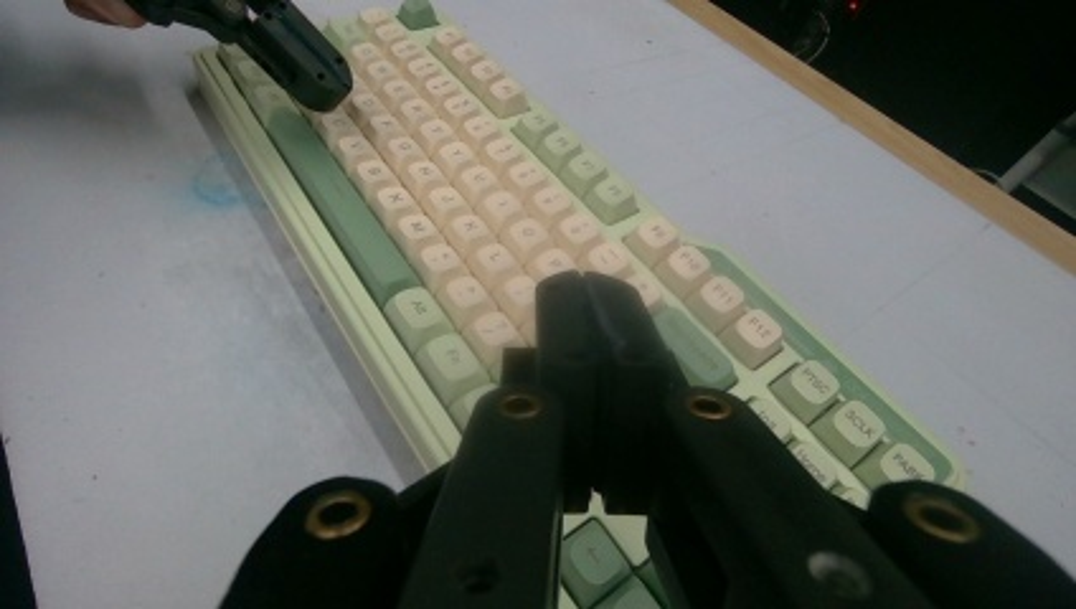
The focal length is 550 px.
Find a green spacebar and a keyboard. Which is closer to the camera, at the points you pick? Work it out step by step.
Green spacebar: pixel (387, 272), depth ≈ 20.4 cm
Keyboard: pixel (442, 194), depth ≈ 23.3 cm
Depths: 20.4 < 23.3
Closer: green spacebar
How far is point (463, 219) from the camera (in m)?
0.226
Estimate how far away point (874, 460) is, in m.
0.184
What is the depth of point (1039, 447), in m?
0.247
